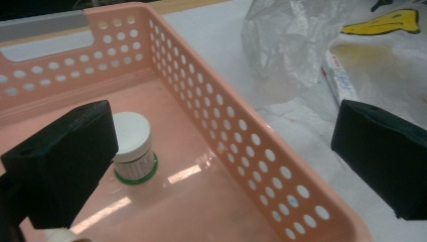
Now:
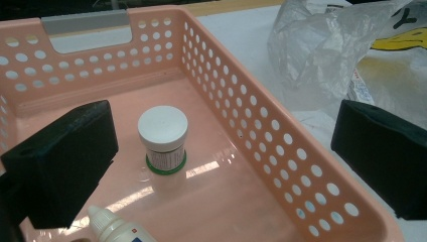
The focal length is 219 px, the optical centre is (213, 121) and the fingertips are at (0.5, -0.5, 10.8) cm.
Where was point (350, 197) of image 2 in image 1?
[320, 199]
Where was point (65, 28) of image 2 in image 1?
[16, 34]
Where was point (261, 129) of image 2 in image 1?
[230, 129]
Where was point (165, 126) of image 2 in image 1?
[126, 134]
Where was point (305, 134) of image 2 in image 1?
[271, 134]
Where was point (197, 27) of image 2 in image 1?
[161, 25]
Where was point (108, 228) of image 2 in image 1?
out of view
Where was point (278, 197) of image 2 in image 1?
[254, 199]
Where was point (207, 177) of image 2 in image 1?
[180, 183]
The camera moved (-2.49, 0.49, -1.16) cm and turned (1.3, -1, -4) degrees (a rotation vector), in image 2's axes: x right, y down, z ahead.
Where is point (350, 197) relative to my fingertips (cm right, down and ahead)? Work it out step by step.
Match in image 1: (320, 199)
Lens distortion: small
Corrected for the turn = (320, 199) rotated by (-1.3, 1, 4) degrees = (320, 213)
Parallax in x = 320 - 350 = -30 px
Pixels from centre = 320 - 213 = 107 px
Depth = (focal length * move right - pixels from centre * move ahead) / parallax = (219 * (-2.49) - 107 * (-1.16)) / (-30) = (-545.31 - (-124.12)) / (-30) = -421.19 / (-30) = 14.0 cm
Right of the camera = (x - centre x) * depth / focal length = (350 - 213) * 14.0 / 219 = 8.8 cm
Down from the camera = (y - centre y) * depth / focal length = (197 - 121) * 14.0 / 219 = 4.9 cm
Offset = (right, down, depth) - fingertips = (8.8, 4.9, 14.0) - (0.5, -0.5, 10.8) = (8.3, 5.4, 3.2) cm
Between the fingers? no
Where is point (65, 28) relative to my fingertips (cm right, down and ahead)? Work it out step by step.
Match in image 1: (16, 34)
Lens distortion: small
Corrected for the turn = (16, 34) rotated by (-1.3, 1, 4) degrees = (31, 28)
Parallax in x = 31 - 65 = -34 px
Pixels from centre = 31 - 213 = -182 px
Depth = (focal length * move right - pixels from centre * move ahead) / parallax = (219 * (-2.49) - (-182) * (-1.16)) / (-34) = (-545.31 - 211.12) / (-34) = -756.43 / (-34) = 22.2 cm
Right of the camera = (x - centre x) * depth / focal length = (65 - 213) * 22.2 / 219 = -15.0 cm
Down from the camera = (y - centre y) * depth / focal length = (28 - 121) * 22.2 / 219 = -9.4 cm
Offset = (right, down, depth) - fingertips = (-15.0, -9.4, 22.2) - (0.5, -0.5, 10.8) = (-15.5, -8.9, 11.4) cm
Between the fingers? no
